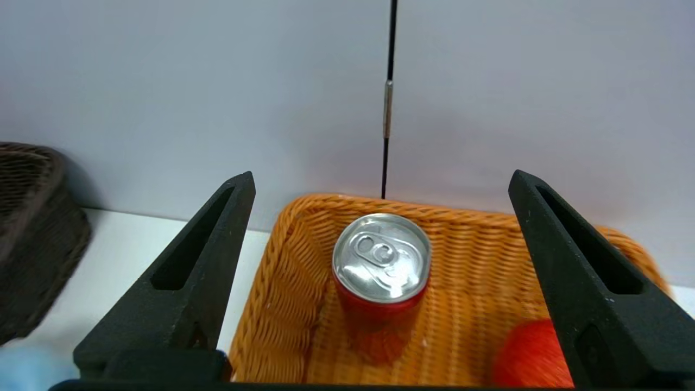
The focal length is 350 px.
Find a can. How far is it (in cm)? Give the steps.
Position in the image: (382, 253)
Opposite edges: (335, 283), (424, 293)
Apparent size = √((424 − 335)² + (293 − 283)²) = 90 px
Actual size ≈ 5.8 cm
Depth = focal length × actual size / apparent size = 350 × 5.8 / 90 = 22.6 cm
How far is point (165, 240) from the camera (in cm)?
40.2
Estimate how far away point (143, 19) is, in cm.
22.5
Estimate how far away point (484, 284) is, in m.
0.336
